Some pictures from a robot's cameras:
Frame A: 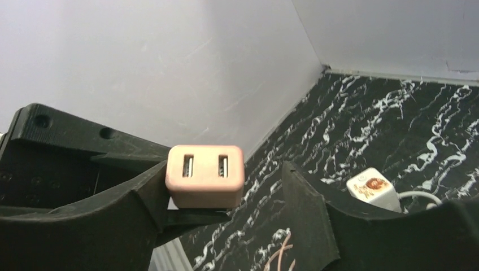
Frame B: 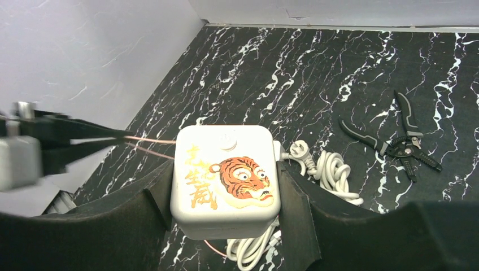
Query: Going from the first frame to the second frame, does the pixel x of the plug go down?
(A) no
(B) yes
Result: A
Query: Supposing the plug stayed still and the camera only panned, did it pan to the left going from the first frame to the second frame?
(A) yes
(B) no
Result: A
